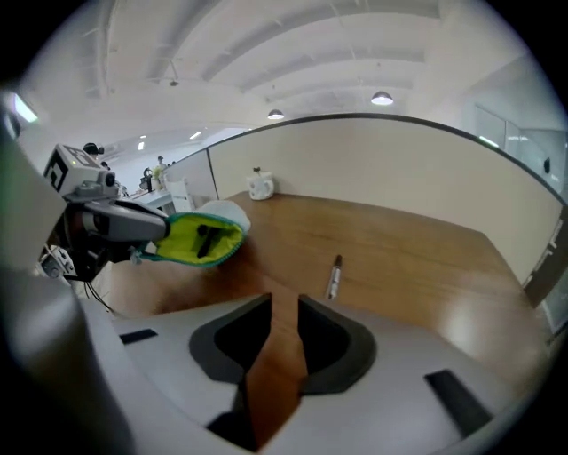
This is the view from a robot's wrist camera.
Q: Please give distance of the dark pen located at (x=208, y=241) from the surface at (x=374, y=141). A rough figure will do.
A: 45 cm
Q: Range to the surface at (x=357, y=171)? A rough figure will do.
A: 35 cm
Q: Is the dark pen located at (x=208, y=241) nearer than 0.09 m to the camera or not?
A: nope
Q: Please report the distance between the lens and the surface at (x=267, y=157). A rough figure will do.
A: 49 cm
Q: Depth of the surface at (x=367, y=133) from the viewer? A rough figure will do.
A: 29 cm
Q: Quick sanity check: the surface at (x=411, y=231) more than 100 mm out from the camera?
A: yep
